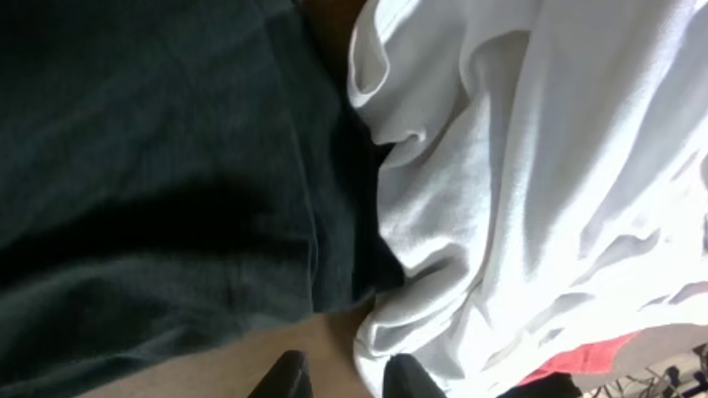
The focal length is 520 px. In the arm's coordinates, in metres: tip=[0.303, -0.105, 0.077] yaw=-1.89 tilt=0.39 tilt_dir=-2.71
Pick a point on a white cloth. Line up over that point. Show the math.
White cloth: at (608, 45)
Spot straight below the gripper: (275, 147)
Offset right in the image ≈ 0.076 m
Offset up in the image ≈ 0.036 m
Image right, in the arm's axes = (cos(yaw), sin(yaw)) = (cos(-1.89), sin(-1.89)) = (-0.314, -0.949)
Image up, in the arm's axes = (-sin(yaw), cos(yaw)) = (0.949, -0.314)
Move = offset right × image right + offset up × image up = 0.076 × (-0.314, -0.949) + 0.036 × (0.949, -0.314) = (0.010, -0.083) m
New position = tip + move = (0.303, -0.105) + (0.010, -0.083) = (0.313, -0.188) m
Length of the move = √(0.010² + (-0.083)²) = 0.084 m
Lined up to begin with (within 0.02 m)? 0.084 ≥ 0.02, so no
